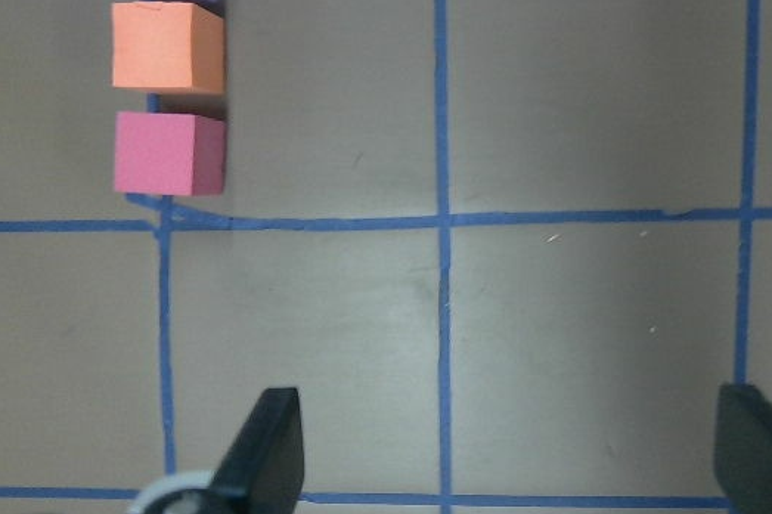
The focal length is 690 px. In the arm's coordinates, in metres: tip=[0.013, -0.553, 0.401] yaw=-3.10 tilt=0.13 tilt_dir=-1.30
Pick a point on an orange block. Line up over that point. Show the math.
Orange block: pixel (169, 42)
Where the gripper would land: (499, 239)
Gap right in the picture ≈ -0.238 m
Gap up in the picture ≈ 0.153 m
Picture right, in the arm's axes = (cos(yaw), sin(yaw)) = (cos(-3.10), sin(-3.10)) = (-0.999, -0.042)
Picture up, in the arm's axes = (-sin(yaw), cos(yaw)) = (0.042, -0.999)
Move = gap right · picture right + gap up · picture up = -0.238 · (-0.999, -0.042) + 0.153 · (0.042, -0.999) = (0.244, -0.143) m
Target = tip + move = (0.013, -0.553) + (0.244, -0.143) = (0.257, -0.696) m
Distance to move = √(0.244² + (-0.143)²) = 0.283 m
Lined up before the move (within 0.02 m)? 0.283 ≥ 0.02, so no
